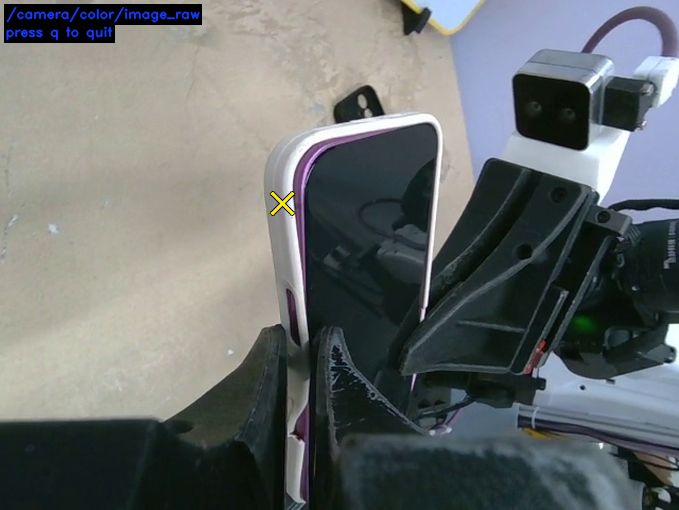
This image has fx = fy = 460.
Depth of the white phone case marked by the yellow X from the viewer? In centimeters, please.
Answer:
11.8
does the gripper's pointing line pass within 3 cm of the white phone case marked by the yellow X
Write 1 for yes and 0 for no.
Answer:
0
